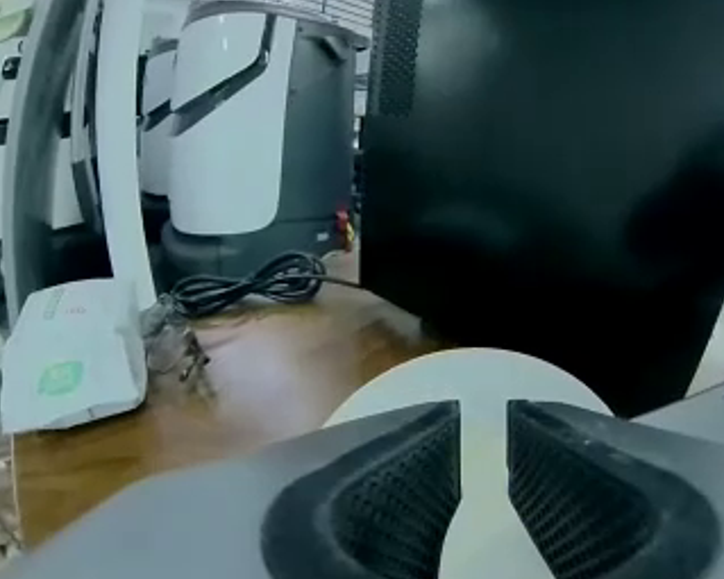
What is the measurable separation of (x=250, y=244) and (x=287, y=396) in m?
1.154

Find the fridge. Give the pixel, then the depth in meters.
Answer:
(573, 89), 0.182 meters

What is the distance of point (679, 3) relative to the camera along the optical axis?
10.7cm

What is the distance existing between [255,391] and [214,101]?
47.71 inches

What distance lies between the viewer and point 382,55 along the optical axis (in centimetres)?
30.9

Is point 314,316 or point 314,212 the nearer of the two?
point 314,316

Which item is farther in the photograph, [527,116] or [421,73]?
[421,73]

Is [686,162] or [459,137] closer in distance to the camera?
[686,162]

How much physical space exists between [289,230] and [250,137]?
0.384 metres

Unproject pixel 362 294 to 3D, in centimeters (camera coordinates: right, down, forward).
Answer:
(0.0, 0.6, 46.4)

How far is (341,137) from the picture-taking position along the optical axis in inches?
54.89

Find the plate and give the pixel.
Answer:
(470,382)

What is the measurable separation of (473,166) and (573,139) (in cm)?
9.0

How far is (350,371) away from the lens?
0.328m

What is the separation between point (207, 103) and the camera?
115.7 centimetres

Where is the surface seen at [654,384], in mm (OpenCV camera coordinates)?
(213, 83, 195)

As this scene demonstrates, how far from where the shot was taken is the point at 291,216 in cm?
140.0

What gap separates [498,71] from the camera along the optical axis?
0.221 metres

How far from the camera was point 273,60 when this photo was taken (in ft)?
3.723
